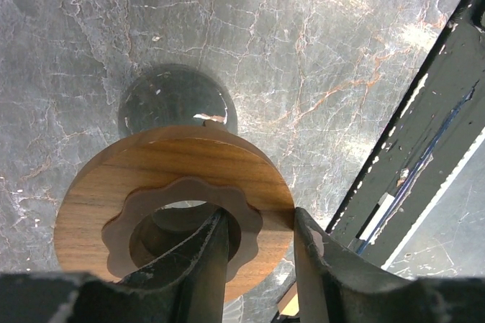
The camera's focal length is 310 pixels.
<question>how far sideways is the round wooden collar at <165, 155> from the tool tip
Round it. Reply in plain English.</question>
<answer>Compared with the fingertips, the round wooden collar at <165, 155> sits off to the side by 3 centimeters to the left.</answer>
